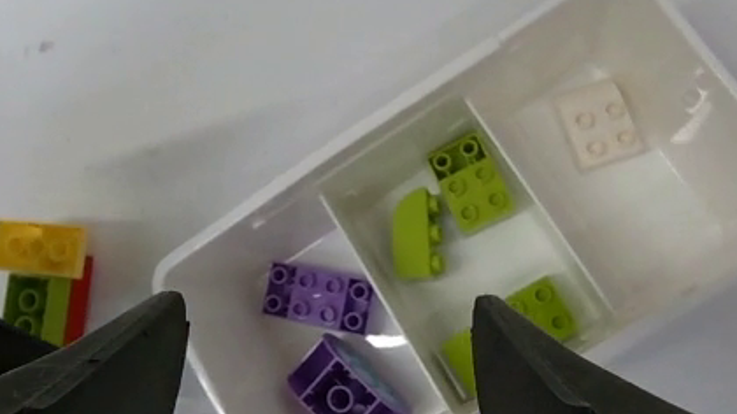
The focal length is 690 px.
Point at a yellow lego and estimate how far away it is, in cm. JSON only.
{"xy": [27, 246], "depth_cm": 41.4}
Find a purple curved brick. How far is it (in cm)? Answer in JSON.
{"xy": [320, 297], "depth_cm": 38.1}
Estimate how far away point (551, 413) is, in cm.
8.9
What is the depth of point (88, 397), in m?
0.10
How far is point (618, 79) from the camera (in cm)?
36.9
